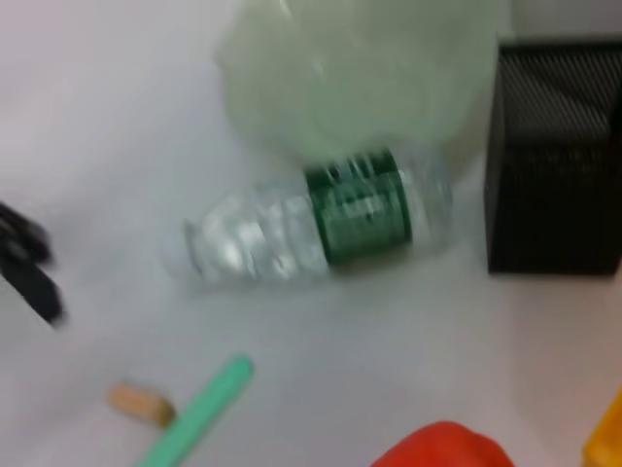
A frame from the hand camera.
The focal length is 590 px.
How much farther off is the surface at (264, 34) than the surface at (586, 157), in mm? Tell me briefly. The surface at (264, 34) is 212 millimeters farther back.
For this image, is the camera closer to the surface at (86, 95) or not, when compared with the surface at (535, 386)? no
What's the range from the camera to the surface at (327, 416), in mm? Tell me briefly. Somewhere near 322 millimeters.
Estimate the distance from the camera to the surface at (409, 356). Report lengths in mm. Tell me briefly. About 335 millimeters from the camera.
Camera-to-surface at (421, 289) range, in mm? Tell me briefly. Close to 360 millimeters.
